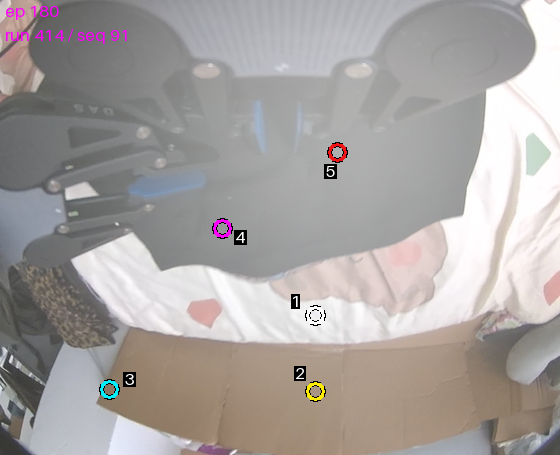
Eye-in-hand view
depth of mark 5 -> about 15.2 cm
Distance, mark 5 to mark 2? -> about 42.4 cm
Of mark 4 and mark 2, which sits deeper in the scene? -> mark 2
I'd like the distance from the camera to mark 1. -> about 32.4 cm
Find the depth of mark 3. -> about 30.2 cm
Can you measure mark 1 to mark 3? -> about 40.4 cm
